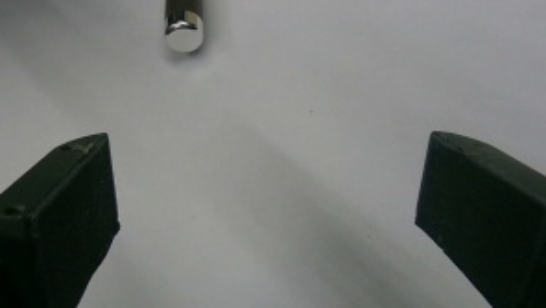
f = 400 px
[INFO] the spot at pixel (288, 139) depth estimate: 0.170 metres
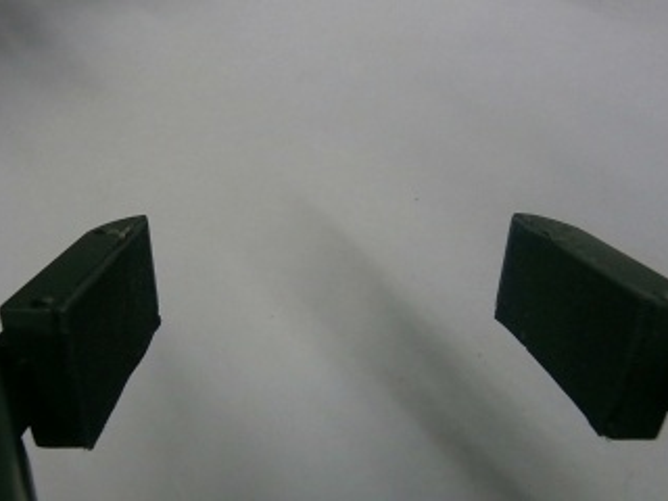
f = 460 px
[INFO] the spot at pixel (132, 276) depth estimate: 0.086 metres
